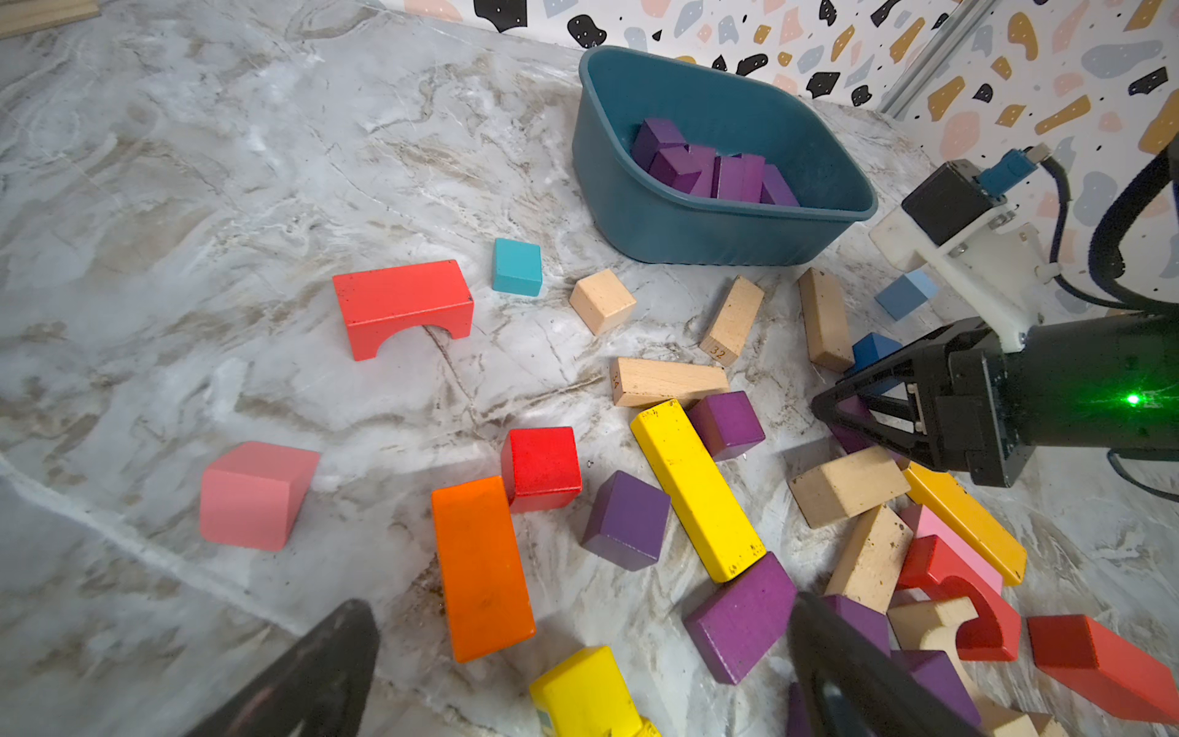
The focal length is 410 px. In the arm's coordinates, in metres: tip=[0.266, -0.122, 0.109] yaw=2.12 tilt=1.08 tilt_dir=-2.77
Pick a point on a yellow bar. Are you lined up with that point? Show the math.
Yellow bar: at (722, 535)
Where the gripper would land, going straight down: (527, 634)
Error right in the image ≈ 0.098 m
Error up in the image ≈ 0.042 m
Image right, in the arm's axes = (cos(yaw), sin(yaw)) = (cos(2.12), sin(2.12)) = (-0.522, 0.853)
Image up, in the arm's axes = (-sin(yaw), cos(yaw)) = (-0.853, -0.522)
Move = error right × image right + error up × image up = 0.098 × (-0.522, 0.853) + 0.042 × (-0.853, -0.522) = (-0.087, 0.062) m
New position = tip + move = (0.266, -0.122) + (-0.087, 0.062) = (0.179, -0.060) m
Distance to move = √((-0.087)² + 0.062²) = 0.107 m
Lined up (within 0.02 m)? 0.107 ≥ 0.02, so no
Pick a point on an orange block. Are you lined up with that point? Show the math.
Orange block: at (485, 589)
Where the gripper would land, going straight down: (527, 634)
Error right in the image ≈ -0.017 m
Error up in the image ≈ 0.013 m
Image right, in the arm's axes = (cos(yaw), sin(yaw)) = (cos(2.12), sin(2.12)) = (-0.522, 0.853)
Image up, in the arm's axes = (-sin(yaw), cos(yaw)) = (-0.853, -0.522)
Move = error right × image right + error up × image up = -0.017 × (-0.522, 0.853) + 0.013 × (-0.853, -0.522) = (-0.002, -0.021) m
New position = tip + move = (0.266, -0.122) + (-0.002, -0.021) = (0.264, -0.143) m
Distance to move = √((-0.002)² + (-0.021)²) = 0.021 m
Lined up (within 0.02 m)? 0.021 ≥ 0.02, so no
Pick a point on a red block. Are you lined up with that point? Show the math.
Red block: at (399, 298)
Where the gripper would land, going straight down: (527, 634)
Error right in the image ≈ -0.071 m
Error up in the image ≈ 0.125 m
Image right, in the arm's axes = (cos(yaw), sin(yaw)) = (cos(2.12), sin(2.12)) = (-0.522, 0.853)
Image up, in the arm's axes = (-sin(yaw), cos(yaw)) = (-0.853, -0.522)
Move = error right × image right + error up × image up = -0.071 × (-0.522, 0.853) + 0.125 × (-0.853, -0.522) = (-0.070, -0.126) m
New position = tip + move = (0.266, -0.122) + (-0.070, -0.126) = (0.196, -0.248) m
Distance to move = √((-0.070)² + (-0.126)²) = 0.144 m
Lined up (within 0.02 m)? 0.144 ≥ 0.02, so no
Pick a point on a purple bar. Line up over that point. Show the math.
Purple bar: at (734, 627)
Where the gripper would land, going straight down: (527, 634)
Error right in the image ≈ 0.098 m
Error up in the image ≈ 0.005 m
Image right, in the arm's axes = (cos(yaw), sin(yaw)) = (cos(2.12), sin(2.12)) = (-0.522, 0.853)
Image up, in the arm's axes = (-sin(yaw), cos(yaw)) = (-0.853, -0.522)
Move = error right × image right + error up × image up = 0.098 × (-0.522, 0.853) + 0.005 × (-0.853, -0.522) = (-0.055, 0.081) m
New position = tip + move = (0.266, -0.122) + (-0.055, 0.081) = (0.211, -0.041) m
Distance to move = √((-0.055)² + 0.081²) = 0.098 m
Lined up before the move (within 0.02 m)? 0.098 ≥ 0.02, so no
